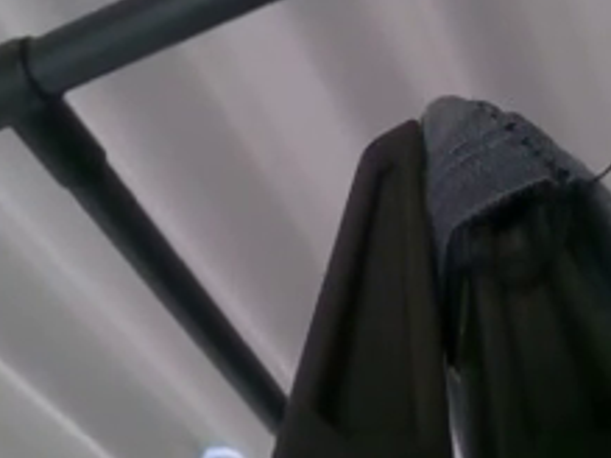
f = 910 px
**Question:** Along the viewing direction, how far away is point x=294, y=238?
A. 76.2 centimetres B. 126.1 centimetres C. 208.7 centimetres
**Answer:** B

**Question:** Need depth of point x=294, y=90 from the camera.
A. 109.8 centimetres B. 409.2 centimetres C. 56.9 centimetres D. 211.9 centimetres
**Answer:** A

**Question:** In this picture, how far from the camera is point x=542, y=9?
A. 103.1 centimetres B. 167.2 centimetres C. 271.1 centimetres
**Answer:** A

